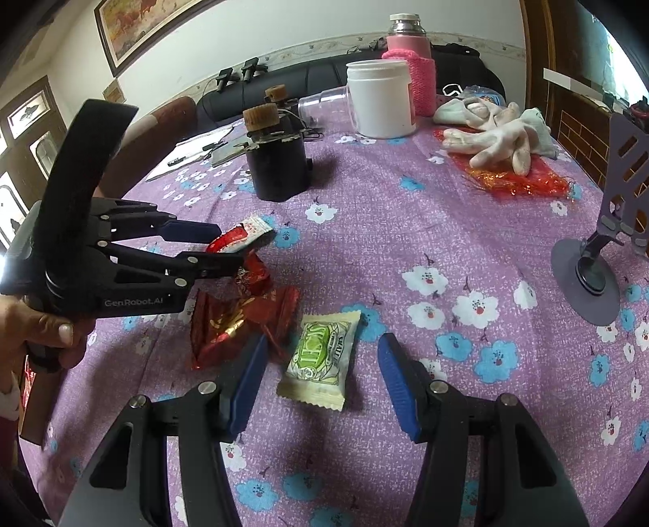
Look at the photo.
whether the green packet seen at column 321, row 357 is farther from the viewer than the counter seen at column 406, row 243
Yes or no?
No.
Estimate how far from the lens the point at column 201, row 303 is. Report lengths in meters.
Around 0.144 m.
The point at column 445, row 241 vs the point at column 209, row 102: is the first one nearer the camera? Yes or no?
Yes.
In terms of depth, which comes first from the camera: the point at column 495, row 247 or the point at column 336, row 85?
The point at column 495, row 247.
